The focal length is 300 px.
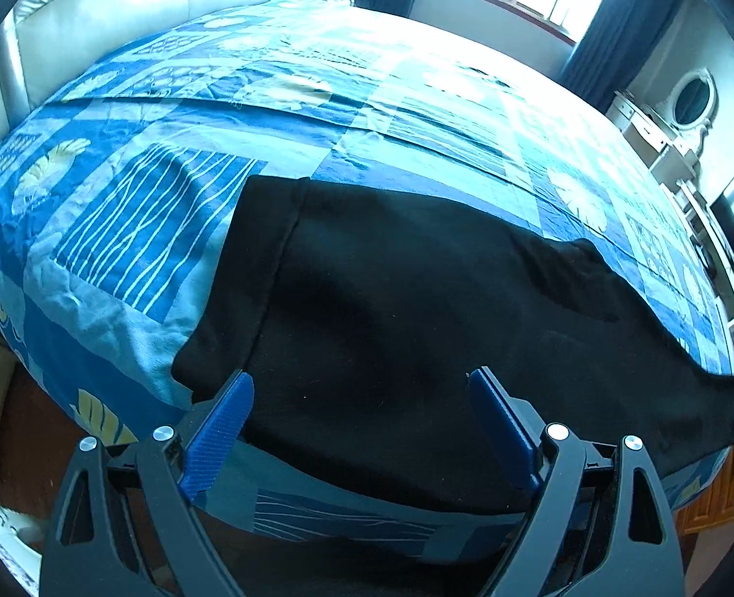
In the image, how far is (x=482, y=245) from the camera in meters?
0.19

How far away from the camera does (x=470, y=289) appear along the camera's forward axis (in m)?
0.17

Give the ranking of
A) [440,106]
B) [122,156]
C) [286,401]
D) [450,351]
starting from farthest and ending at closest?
[440,106] → [122,156] → [450,351] → [286,401]

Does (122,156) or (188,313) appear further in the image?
(122,156)

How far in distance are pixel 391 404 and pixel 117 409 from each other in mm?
178

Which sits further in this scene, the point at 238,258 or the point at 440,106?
the point at 440,106

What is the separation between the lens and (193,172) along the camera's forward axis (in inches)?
8.06

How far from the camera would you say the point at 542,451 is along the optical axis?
64 millimetres

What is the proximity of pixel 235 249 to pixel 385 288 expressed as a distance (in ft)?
0.28

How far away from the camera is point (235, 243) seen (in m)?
0.16

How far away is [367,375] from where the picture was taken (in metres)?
0.14

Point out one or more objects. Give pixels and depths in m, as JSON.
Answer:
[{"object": "blue patterned bedspread", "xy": [410, 112], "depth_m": 0.329}]

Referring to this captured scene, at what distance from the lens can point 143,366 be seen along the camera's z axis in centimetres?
13.4

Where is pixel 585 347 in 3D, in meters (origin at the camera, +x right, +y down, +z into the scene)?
(0.167, 0.038, 0.182)

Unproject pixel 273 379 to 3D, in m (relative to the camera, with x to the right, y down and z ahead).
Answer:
(-0.042, 0.037, 0.128)

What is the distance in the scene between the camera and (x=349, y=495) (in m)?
0.16

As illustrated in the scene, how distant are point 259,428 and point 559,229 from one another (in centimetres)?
33.5

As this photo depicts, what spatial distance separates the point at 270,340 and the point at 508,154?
36.9 cm
